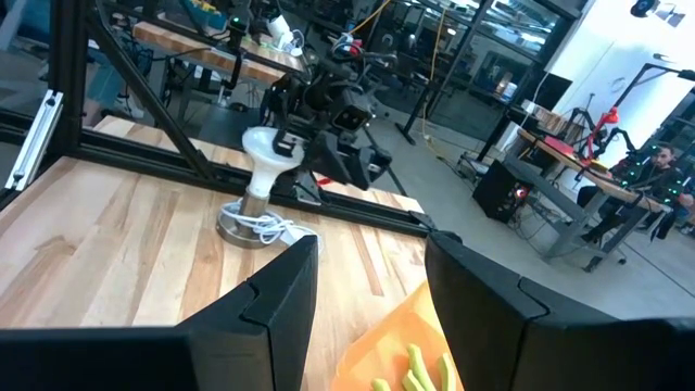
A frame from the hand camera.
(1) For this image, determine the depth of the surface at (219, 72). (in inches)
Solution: Roughly 58.0 inches.
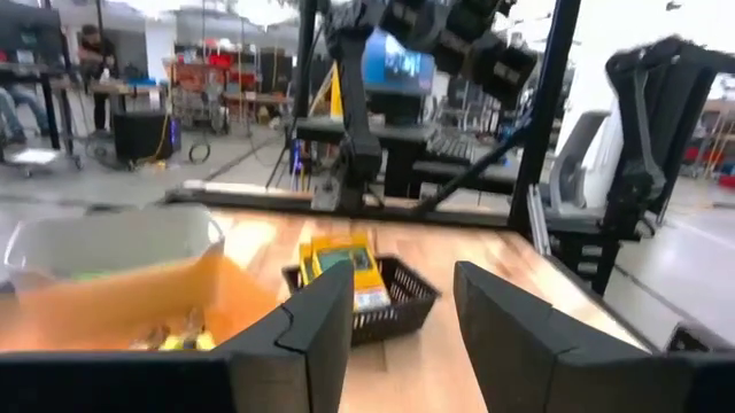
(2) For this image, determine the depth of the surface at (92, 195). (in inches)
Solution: Roughly 98.6 inches.
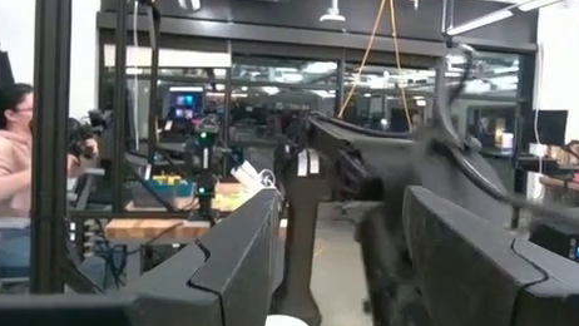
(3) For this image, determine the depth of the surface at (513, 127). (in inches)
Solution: Roughly 204.2 inches.
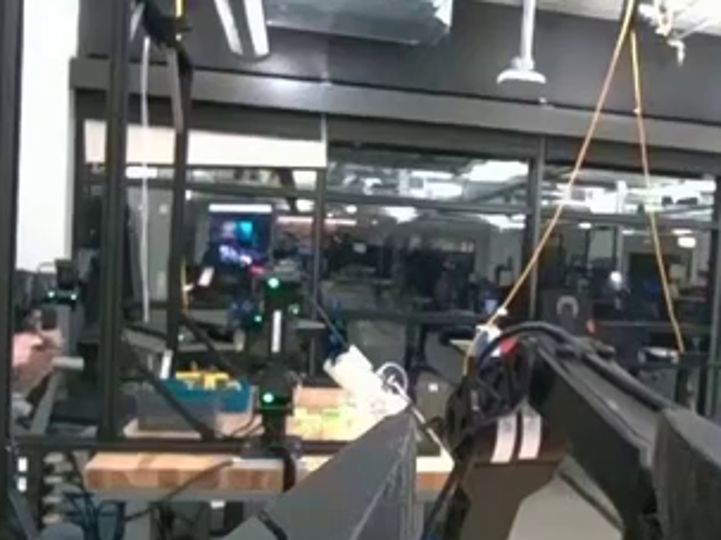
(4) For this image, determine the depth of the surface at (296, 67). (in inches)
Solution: Roughly 199.4 inches.
